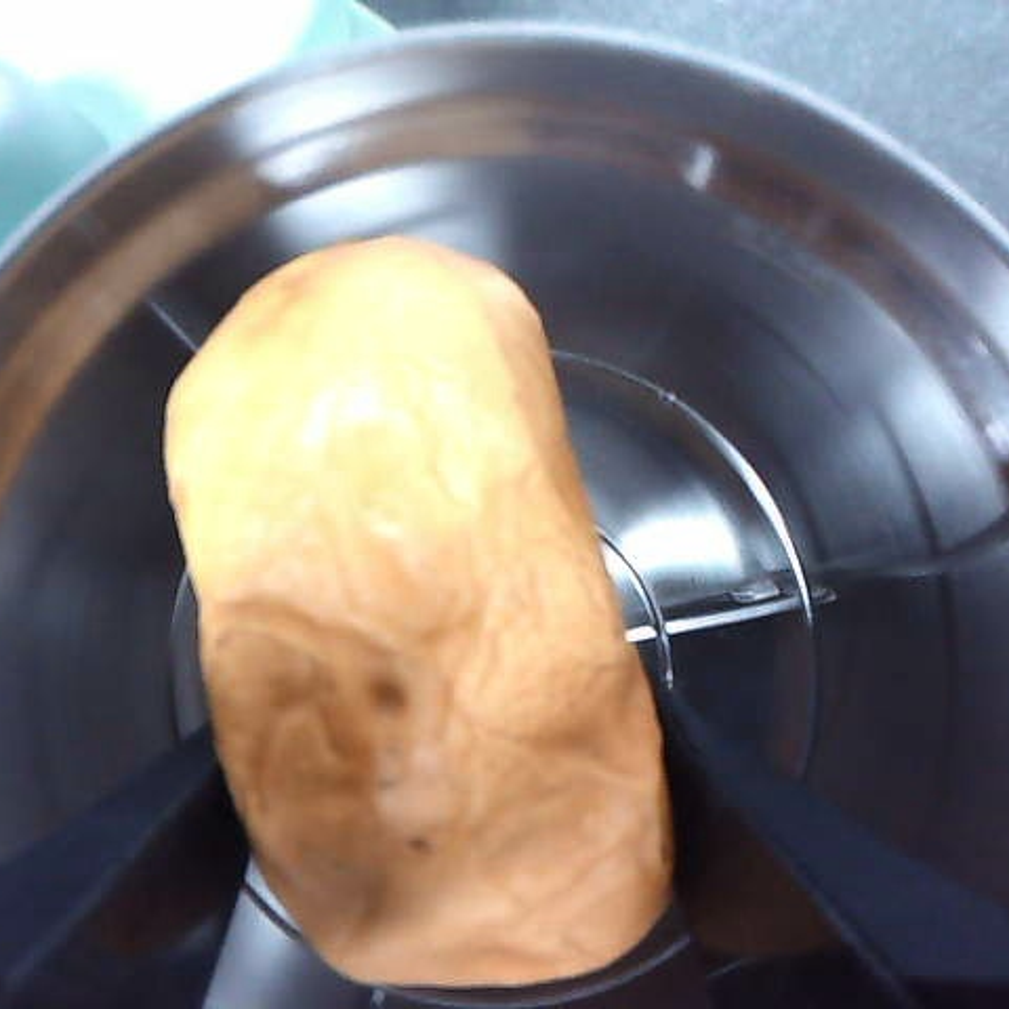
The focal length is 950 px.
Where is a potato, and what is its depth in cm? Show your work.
Position in the image: (440, 734)
Edges: (207, 684), (602, 567)
Size in the image = sqrt((602 - 207)^2 + (684 - 567)^2) = 412 px
Physical size: about 4.4 cm
Depth = focal length * physical size / size in the image = 950 * 4.4 / 412 = 10.1 cm
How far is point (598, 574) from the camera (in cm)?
10.3
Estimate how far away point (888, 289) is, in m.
0.116
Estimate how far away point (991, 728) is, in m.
0.126
